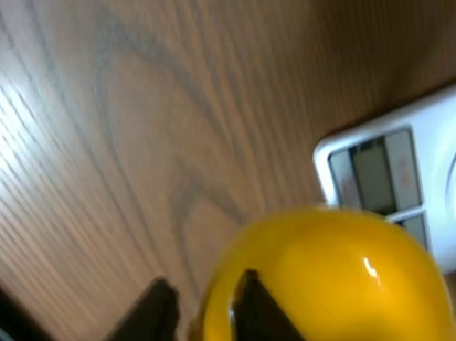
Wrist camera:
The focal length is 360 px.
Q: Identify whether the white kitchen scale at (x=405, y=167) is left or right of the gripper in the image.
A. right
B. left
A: A.
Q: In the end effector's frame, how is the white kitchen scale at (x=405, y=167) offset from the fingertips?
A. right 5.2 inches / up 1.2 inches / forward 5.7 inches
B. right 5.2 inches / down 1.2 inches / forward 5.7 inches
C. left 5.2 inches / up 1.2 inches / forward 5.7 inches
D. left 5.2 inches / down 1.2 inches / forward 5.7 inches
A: B.
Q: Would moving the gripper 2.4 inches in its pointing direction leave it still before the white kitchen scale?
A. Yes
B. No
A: A.
